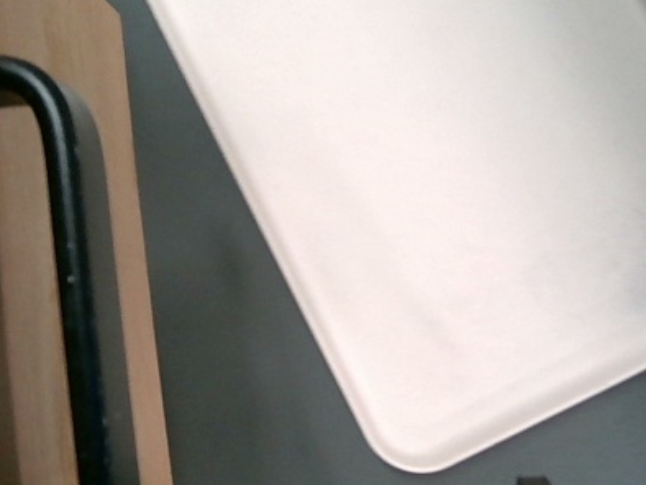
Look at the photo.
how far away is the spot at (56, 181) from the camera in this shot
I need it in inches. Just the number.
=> 5.1
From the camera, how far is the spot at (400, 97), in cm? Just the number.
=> 39.5
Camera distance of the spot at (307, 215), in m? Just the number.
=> 0.399
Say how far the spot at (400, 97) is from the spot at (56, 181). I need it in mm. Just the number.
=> 295
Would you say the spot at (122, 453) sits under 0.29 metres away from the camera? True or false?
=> true
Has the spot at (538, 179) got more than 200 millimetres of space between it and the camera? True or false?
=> true
